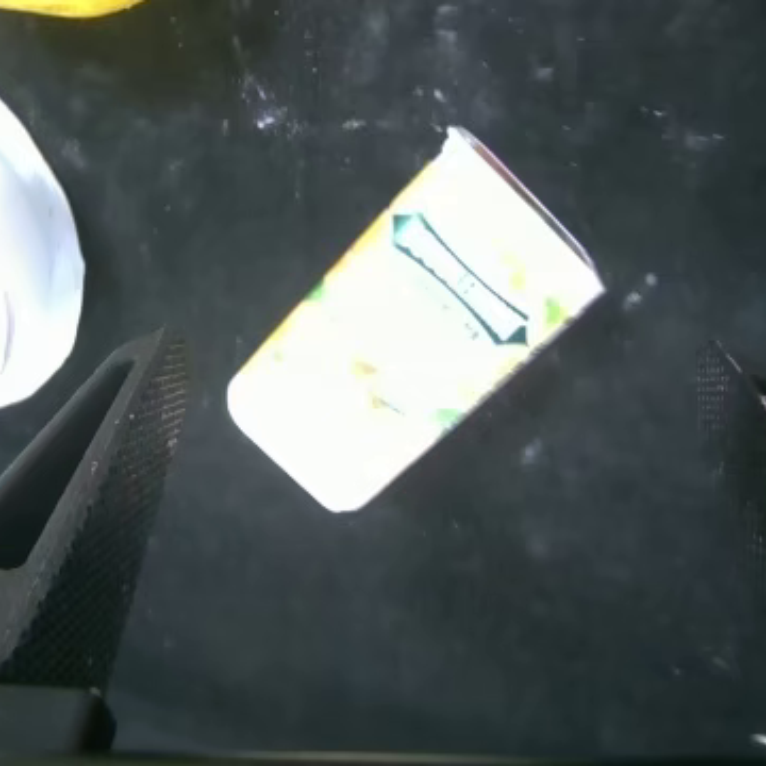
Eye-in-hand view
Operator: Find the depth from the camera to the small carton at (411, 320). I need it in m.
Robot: 0.141 meters.
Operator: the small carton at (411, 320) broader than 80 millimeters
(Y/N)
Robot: N.
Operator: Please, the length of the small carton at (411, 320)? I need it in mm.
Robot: 82 millimeters.
